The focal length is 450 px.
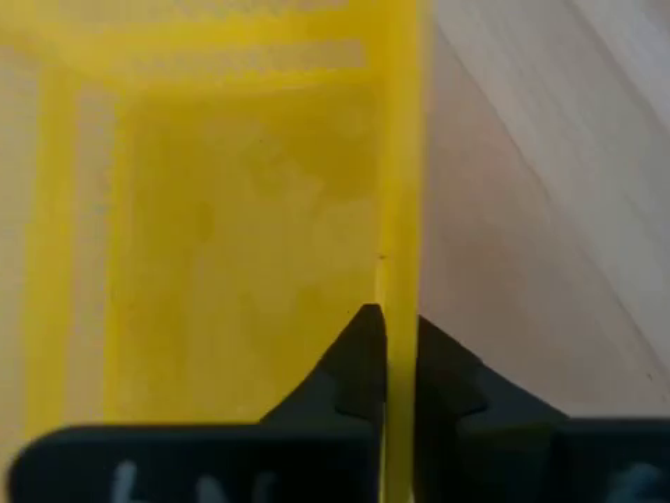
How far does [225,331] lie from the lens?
0.138 meters

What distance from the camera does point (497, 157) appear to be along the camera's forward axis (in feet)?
0.390

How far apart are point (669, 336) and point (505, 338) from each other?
0.038 metres

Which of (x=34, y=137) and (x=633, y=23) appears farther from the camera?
(x=34, y=137)

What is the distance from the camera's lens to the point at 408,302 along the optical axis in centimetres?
7.8

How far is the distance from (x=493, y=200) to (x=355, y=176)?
0.127 feet

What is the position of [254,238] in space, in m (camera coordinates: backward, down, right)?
(-0.136, -0.004, -0.024)

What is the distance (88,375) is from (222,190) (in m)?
0.074

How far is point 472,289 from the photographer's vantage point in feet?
0.395

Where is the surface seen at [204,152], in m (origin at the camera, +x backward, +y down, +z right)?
(-0.142, -0.031, -0.041)

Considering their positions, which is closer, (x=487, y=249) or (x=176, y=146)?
(x=487, y=249)

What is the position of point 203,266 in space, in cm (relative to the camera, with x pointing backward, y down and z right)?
(-14.1, 0.4, -4.1)

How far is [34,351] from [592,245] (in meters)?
0.159

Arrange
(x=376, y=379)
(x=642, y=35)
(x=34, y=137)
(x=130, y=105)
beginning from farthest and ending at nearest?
1. (x=130, y=105)
2. (x=34, y=137)
3. (x=642, y=35)
4. (x=376, y=379)

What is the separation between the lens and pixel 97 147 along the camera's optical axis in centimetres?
14.6

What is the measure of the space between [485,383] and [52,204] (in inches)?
5.24

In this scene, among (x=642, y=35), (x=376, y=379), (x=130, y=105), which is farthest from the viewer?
(x=130, y=105)

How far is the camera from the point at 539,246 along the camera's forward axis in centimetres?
11.5

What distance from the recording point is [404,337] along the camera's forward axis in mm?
77

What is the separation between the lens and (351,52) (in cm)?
12.8

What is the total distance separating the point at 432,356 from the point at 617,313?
65mm

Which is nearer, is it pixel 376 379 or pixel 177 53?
pixel 376 379

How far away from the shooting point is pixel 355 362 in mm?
71
